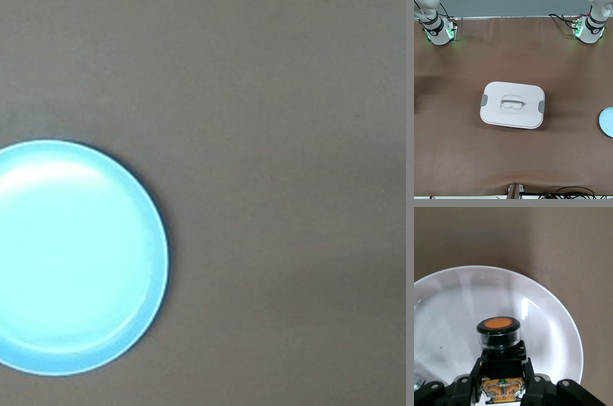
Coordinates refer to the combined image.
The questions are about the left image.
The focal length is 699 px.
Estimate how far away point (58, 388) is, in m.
0.580
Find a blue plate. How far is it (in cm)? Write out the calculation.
Pixel: (51, 255)
Opposite edges: (52, 140), (52, 374)
Size in the image = 374 - 140 = 234 px
Actual size ≈ 18.6 cm
Distance = focal length · actual size / size in the image = 699 · 18.6 / 234 = 55.6 cm
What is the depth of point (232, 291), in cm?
55.5
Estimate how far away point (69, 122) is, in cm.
54.5
